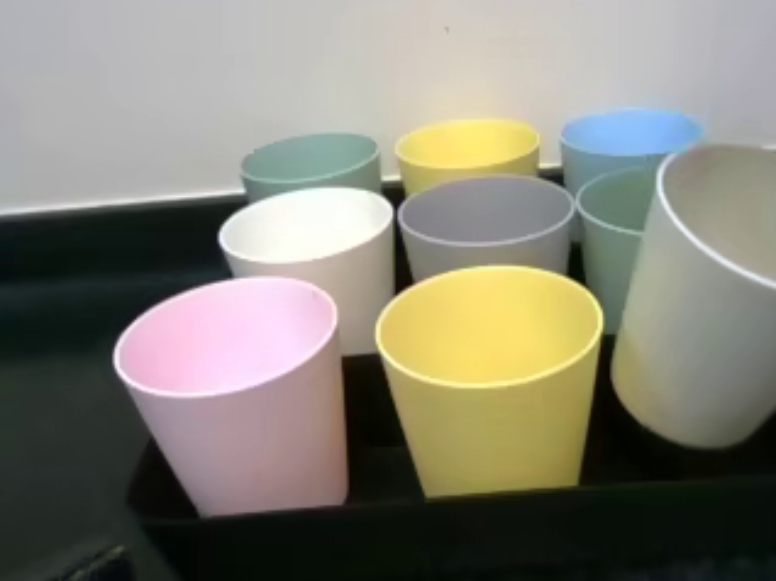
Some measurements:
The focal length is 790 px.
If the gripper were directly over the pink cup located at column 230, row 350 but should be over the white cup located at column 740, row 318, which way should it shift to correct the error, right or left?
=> right
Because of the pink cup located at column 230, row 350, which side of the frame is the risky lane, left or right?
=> left
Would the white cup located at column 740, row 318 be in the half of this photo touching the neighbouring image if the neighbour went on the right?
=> yes
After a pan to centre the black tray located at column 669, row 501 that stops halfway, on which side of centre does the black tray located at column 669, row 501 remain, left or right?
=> right
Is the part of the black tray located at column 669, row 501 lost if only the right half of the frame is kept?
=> no
